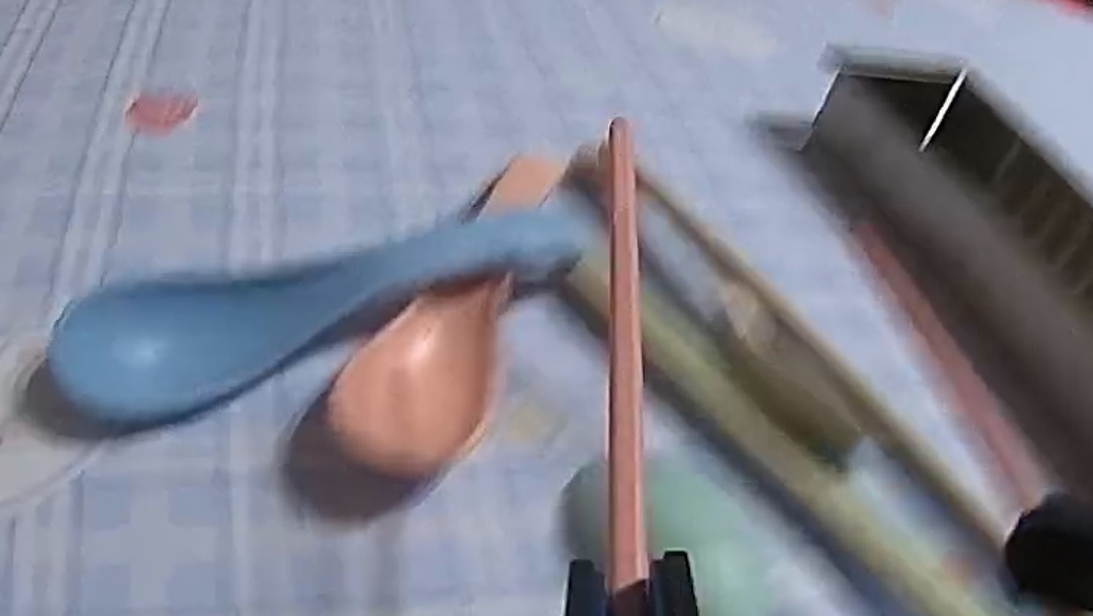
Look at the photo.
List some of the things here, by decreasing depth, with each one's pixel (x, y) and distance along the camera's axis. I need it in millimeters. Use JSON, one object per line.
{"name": "pink spoon", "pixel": [419, 393], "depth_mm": 208}
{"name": "blue spoon", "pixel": [148, 352], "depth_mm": 189}

